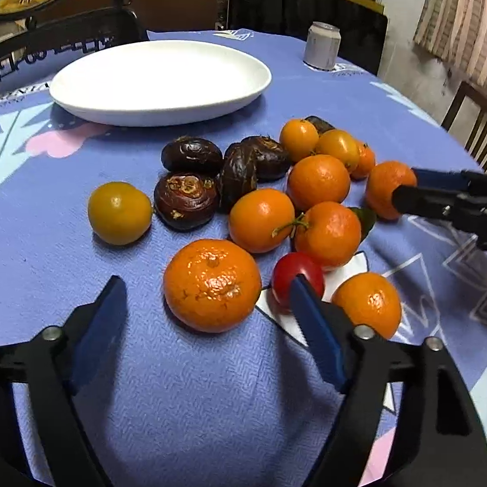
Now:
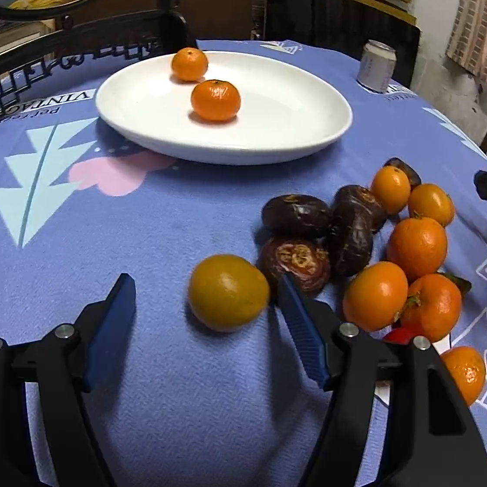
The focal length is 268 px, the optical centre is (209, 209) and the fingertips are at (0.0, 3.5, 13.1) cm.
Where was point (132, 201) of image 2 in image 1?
[72, 160]
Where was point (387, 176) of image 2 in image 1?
[292, 126]
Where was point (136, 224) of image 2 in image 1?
[71, 176]
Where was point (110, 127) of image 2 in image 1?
[60, 107]
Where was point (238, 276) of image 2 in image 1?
[122, 194]
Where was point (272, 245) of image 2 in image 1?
[166, 178]
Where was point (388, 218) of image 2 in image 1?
[293, 163]
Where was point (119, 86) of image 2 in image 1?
[71, 74]
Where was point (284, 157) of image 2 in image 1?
[198, 116]
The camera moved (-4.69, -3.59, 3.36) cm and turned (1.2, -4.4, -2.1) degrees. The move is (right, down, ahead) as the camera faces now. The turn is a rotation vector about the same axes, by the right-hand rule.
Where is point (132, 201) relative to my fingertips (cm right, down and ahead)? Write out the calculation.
Same point in image 1: (72, 160)
Lens distortion: too large to triangulate
Estimated depth ≈ 17.9 cm
Right of the camera ≈ -5.3 cm
Down from the camera ≈ -0.5 cm
Offset = (right, down, depth) - fingertips = (-5.3, -0.5, 17.9) - (0.0, 3.5, 13.1) = (-5.3, -4.0, 4.8) cm
Between the fingers? no
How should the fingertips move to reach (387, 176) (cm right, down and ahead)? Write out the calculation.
Same point in image 1: (292, 126)
Lens distortion: too large to triangulate
Estimated depth ≈ 16.8 cm
Right of the camera ≈ 13.3 cm
Down from the camera ≈ -2.4 cm
Offset = (right, down, depth) - fingertips = (13.3, -2.4, 16.8) - (0.0, 3.5, 13.1) = (13.3, -5.9, 3.7) cm
Between the fingers? no
